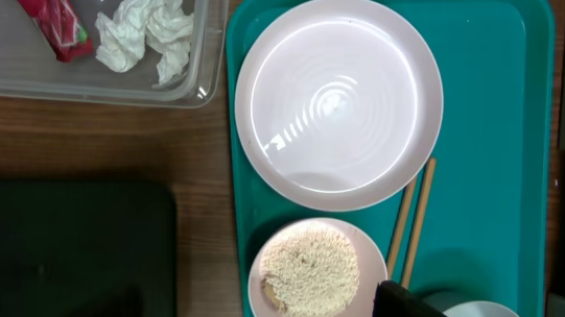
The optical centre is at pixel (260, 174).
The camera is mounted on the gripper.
**Question:** How far is the red wrapper from the closed-fingertip point along each camera axis (x right, y down, z forward)? Report x, y, z in mm, measured from the fingertips.
**Answer:** [-148, -141, 175]

**Question:** Can you work out the 3D position of the rice relative to the camera? Please use x right, y down, z forward and give the numbers in mm.
**Answer:** [45, 80, 316]

